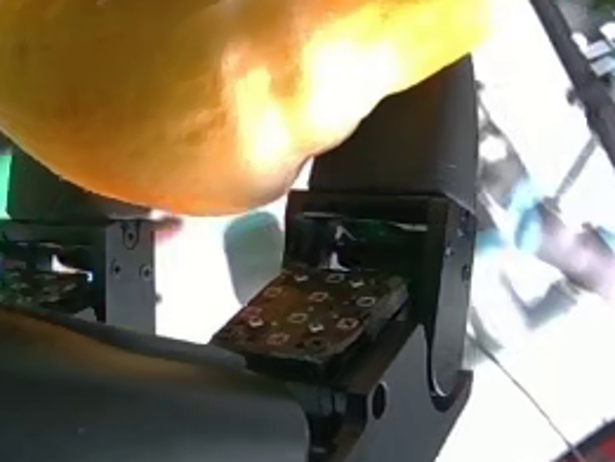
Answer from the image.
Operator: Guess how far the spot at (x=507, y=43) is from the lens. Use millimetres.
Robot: I'd say 2049 mm.
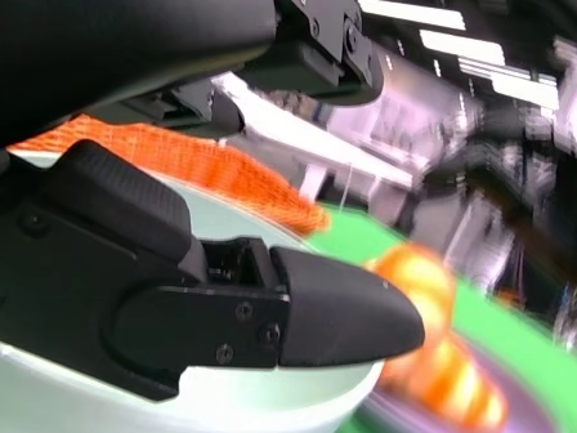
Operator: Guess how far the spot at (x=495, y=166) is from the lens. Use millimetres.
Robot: I'd say 341 mm.
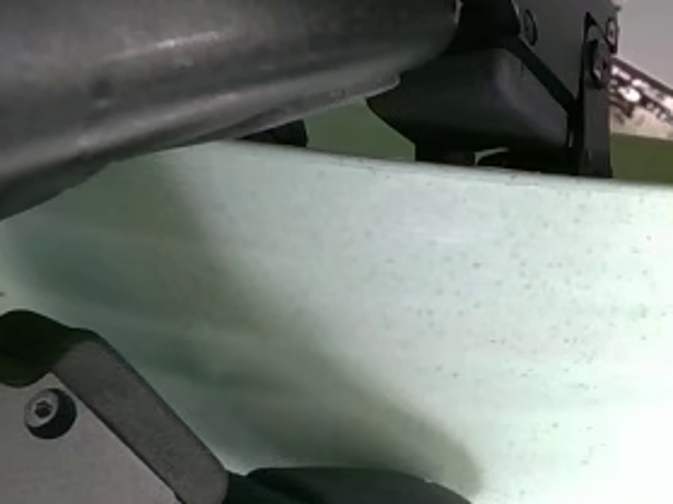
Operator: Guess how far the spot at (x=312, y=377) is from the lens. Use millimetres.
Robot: I'd say 117 mm.
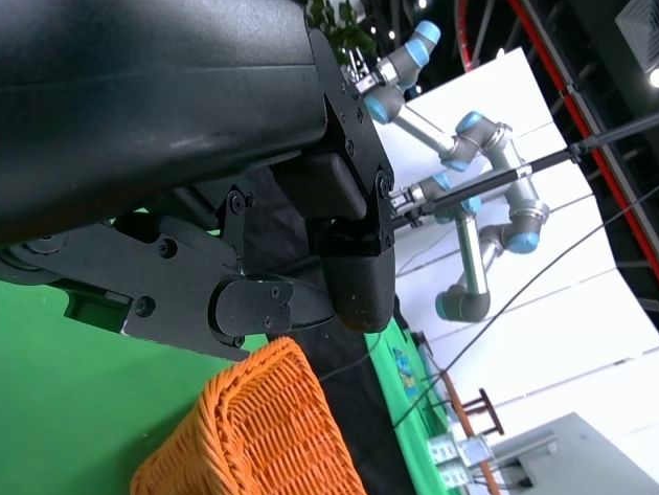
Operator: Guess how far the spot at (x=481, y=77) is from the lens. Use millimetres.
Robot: I'd say 1826 mm.
